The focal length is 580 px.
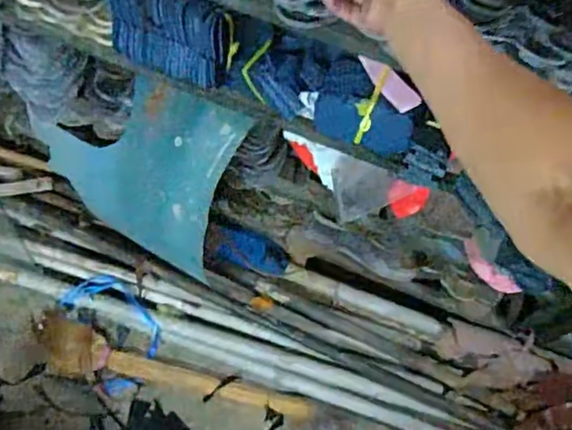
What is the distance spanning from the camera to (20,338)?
4.609 ft

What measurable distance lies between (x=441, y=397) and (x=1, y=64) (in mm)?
1169

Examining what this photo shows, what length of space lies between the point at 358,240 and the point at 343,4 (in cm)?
74.4

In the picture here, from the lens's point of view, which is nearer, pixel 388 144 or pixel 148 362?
pixel 388 144

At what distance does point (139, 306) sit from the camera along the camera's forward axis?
1405 mm

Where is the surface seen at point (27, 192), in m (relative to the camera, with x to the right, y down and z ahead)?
(-0.655, -0.058, 1.469)

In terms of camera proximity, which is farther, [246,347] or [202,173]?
[246,347]

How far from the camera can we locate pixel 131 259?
1.39 metres

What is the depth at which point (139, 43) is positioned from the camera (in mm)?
874

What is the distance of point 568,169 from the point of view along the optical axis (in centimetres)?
34.8

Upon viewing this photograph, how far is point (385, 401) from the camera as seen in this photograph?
4.557ft

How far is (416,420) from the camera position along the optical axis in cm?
137.0

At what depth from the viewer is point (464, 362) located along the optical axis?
1.30m

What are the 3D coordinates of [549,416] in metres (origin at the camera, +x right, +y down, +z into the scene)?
(0.568, 0.434, 1.247)

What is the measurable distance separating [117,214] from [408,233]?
2.168 ft

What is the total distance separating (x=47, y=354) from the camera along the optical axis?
1.41m

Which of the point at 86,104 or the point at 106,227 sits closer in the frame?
the point at 86,104

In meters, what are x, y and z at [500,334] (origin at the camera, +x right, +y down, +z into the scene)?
(0.465, 0.259, 1.254)

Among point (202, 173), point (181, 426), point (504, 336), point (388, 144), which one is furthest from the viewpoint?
point (181, 426)

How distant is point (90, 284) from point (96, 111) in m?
0.47

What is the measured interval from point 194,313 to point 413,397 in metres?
0.56

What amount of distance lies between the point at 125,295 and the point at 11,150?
0.47 metres

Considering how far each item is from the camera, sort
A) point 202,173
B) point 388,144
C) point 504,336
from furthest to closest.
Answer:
point 504,336 > point 202,173 > point 388,144
